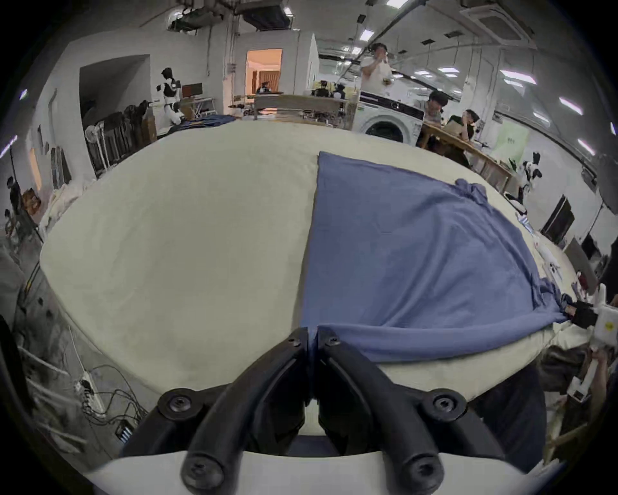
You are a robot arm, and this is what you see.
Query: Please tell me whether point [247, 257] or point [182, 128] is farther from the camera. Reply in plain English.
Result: In terms of distance to the camera, between point [247, 257] and point [182, 128] the larger belongs to point [182, 128].
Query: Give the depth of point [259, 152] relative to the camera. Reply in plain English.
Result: In this image, the depth of point [259, 152] is roughly 41.7 cm.
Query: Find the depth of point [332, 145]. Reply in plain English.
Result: Point [332, 145] is at a depth of 53.6 cm.
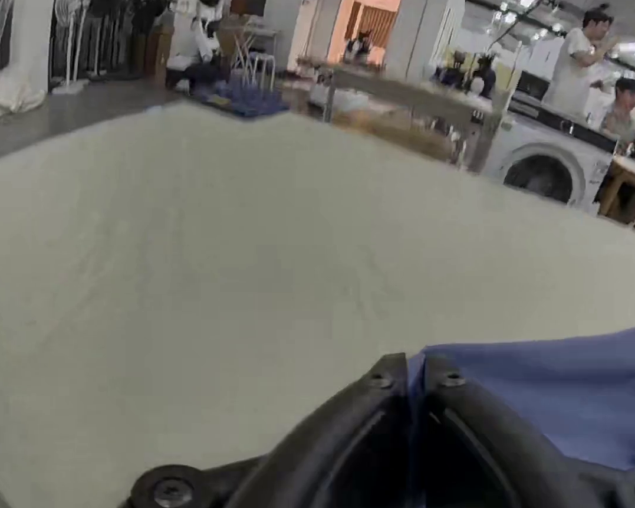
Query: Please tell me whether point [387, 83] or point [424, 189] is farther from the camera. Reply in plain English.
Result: In terms of distance to the camera, between point [387, 83] and point [424, 189] the larger belongs to point [387, 83].
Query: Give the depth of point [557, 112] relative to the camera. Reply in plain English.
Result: In this image, the depth of point [557, 112] is roughly 108.0 cm.
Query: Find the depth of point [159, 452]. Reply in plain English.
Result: Point [159, 452] is at a depth of 22.9 cm.
